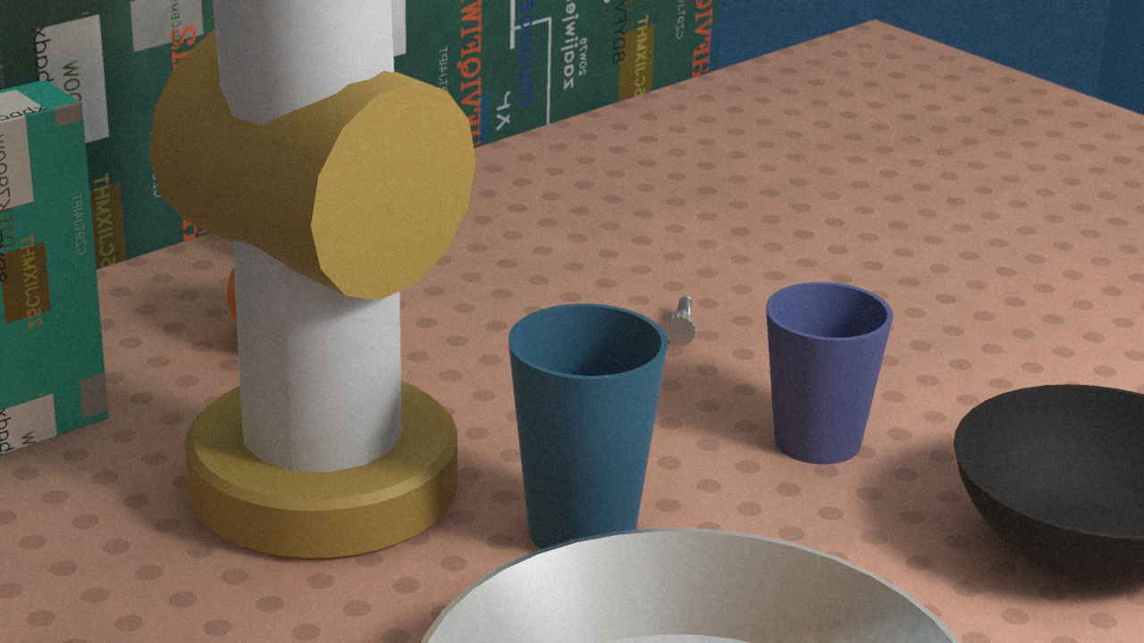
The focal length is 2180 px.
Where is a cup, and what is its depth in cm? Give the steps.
Position in the image: (584, 416)
Edges: (583, 304), (608, 532)
Apparent span = sqrt((608 - 583)^2 + (532 - 304)^2) = 229 px
Actual span ≈ 11.2 cm
Depth = focal length * actual span / apparent span = 2180 * 11.2 / 229 = 106.6 cm
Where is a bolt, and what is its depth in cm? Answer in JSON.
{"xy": [681, 324], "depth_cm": 126.0}
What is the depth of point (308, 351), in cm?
103.8
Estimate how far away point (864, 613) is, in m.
0.981
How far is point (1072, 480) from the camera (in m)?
1.128
